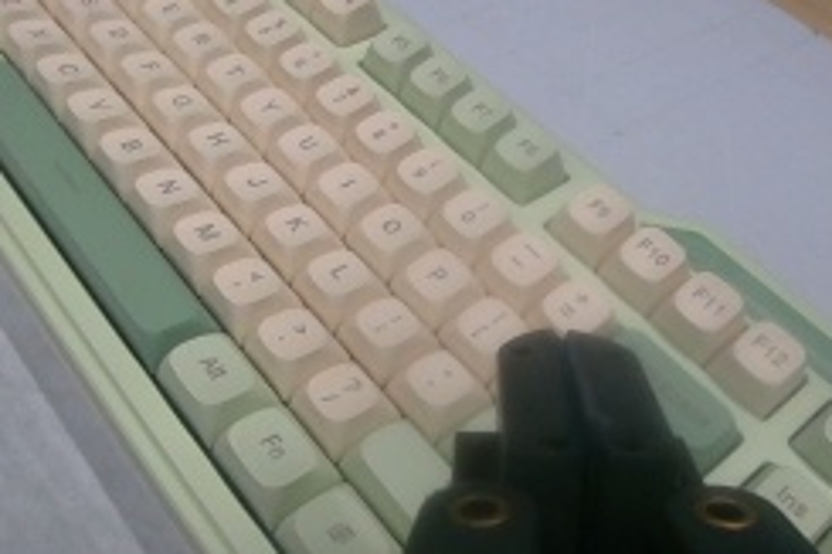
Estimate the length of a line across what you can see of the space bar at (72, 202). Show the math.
Actual size ≈ 1.6 cm
Edge pixels: (46, 222), (100, 182)
Size in pixels = √((100 − 46)² + (222 − 182)²) = 67 px
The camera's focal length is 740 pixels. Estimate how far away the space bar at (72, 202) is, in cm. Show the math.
Depth = focal length × actual size / size in pixels = 740 × 1.6 / 67 = 17.7 cm
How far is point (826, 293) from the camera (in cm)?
24.5
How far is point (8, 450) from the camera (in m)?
0.166
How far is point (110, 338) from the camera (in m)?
0.164
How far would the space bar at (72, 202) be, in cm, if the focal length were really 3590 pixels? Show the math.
Depth = focal length × actual size / size in pixels = 3590 × 1.6 / 67 = 85.7 cm
